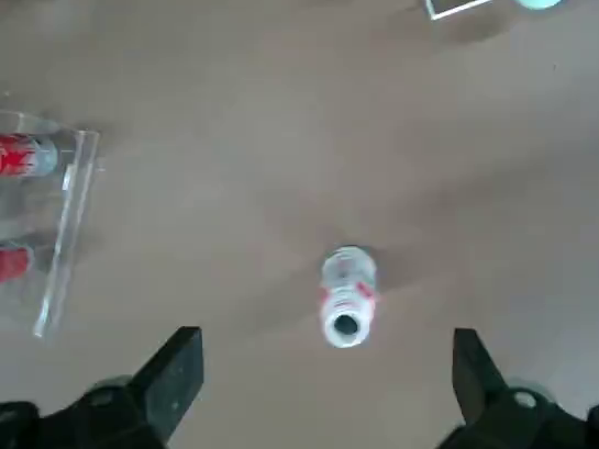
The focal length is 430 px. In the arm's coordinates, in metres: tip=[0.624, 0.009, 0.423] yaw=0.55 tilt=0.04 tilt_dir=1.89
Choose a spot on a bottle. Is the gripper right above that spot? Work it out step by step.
Bottle: at (348, 296)
Going straight down, the gripper lands at: (350, 205)
Gap right in the picture ≈ 0.001 m
Gap up in the picture ≈ -0.075 m
Picture right, in the arm's axes = (cos(yaw), sin(yaw)) = (cos(0.55), sin(0.55)) = (0.853, 0.523)
Picture up, in the arm's axes = (-sin(yaw), cos(yaw)) = (-0.523, 0.853)
Move = gap right · picture right + gap up · picture up = 0.001 · (0.853, 0.523) + (-0.075) · (-0.523, 0.853) = (0.040, -0.063) m
Target = tip + move = (0.624, 0.009) + (0.040, -0.063) = (0.664, -0.054) m
Length of the move = √(0.040² + (-0.063)²) = 0.075 m
Lined up (within 0.02 m)? 0.075 ≥ 0.02, so no
